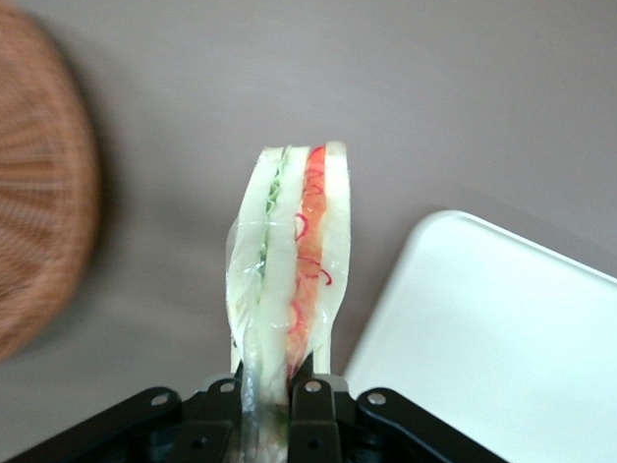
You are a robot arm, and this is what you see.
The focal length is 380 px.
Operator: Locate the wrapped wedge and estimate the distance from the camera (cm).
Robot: column 288, row 260, 14.3 cm
